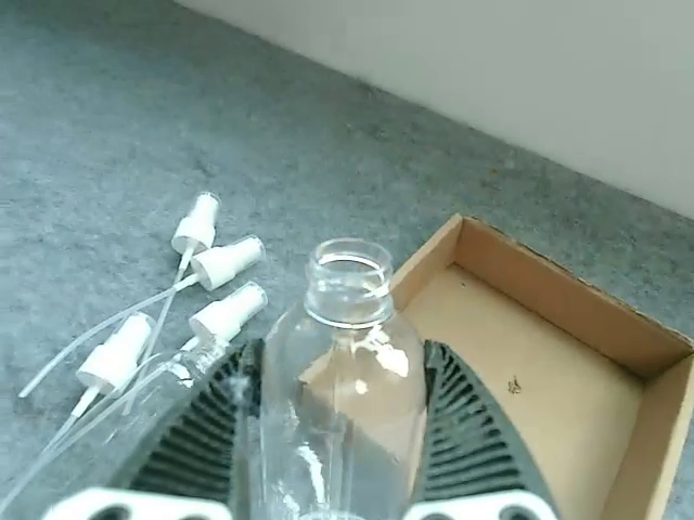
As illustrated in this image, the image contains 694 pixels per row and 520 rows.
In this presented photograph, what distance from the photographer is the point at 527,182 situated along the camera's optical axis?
401 mm

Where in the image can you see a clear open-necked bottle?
[347, 347]

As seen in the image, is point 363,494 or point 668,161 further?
point 668,161

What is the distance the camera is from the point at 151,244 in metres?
0.311

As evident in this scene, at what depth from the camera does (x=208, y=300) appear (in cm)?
28.9

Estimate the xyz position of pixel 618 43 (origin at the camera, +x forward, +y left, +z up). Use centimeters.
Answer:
(35.1, -18.6, 15.6)

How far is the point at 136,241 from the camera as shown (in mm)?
311

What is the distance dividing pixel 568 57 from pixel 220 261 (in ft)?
0.981

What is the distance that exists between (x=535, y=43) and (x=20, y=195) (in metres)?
0.385

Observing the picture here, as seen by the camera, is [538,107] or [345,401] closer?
[345,401]

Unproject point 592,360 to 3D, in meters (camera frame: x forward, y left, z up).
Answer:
(0.294, -0.140, -0.060)

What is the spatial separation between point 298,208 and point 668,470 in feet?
0.848

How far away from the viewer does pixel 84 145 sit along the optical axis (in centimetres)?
36.2

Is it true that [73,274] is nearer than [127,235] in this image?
Yes

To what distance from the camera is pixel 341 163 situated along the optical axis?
38.7cm

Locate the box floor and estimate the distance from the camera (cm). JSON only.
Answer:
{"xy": [542, 363], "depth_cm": 28.9}

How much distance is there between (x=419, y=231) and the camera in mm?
350

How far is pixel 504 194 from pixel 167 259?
0.833 ft

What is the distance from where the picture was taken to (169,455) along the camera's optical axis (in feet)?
0.272
